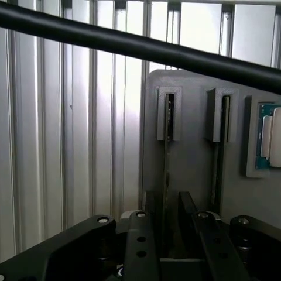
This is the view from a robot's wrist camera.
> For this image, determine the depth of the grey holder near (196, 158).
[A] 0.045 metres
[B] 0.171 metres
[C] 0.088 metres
B
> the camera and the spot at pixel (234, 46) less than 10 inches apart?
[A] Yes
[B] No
A
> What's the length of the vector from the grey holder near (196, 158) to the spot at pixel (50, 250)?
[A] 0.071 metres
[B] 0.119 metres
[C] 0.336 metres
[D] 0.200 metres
B
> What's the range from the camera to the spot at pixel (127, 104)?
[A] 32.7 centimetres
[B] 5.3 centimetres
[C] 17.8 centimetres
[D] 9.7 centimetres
C
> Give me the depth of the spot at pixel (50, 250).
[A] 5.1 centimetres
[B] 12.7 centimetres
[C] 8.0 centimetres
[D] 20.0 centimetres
C
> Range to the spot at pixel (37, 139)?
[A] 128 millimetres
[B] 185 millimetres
B
